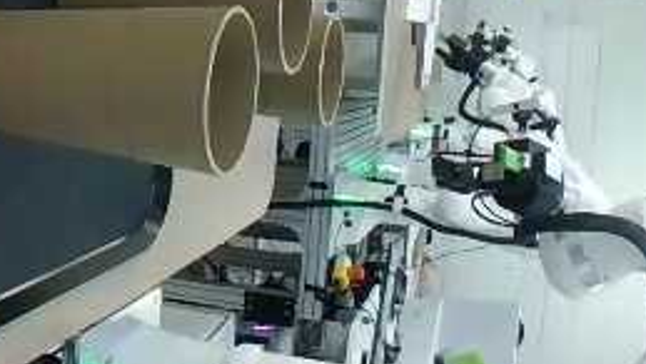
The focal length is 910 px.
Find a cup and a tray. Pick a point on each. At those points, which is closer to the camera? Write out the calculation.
Cup: at (150, 83), depth ≈ 42.8 cm
Tray: at (31, 218), depth ≈ 59.1 cm
Comparison: 42.8 < 59.1
Closer to the camera: cup
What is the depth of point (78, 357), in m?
0.984
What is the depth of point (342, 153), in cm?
270.1
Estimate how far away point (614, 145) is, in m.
4.227
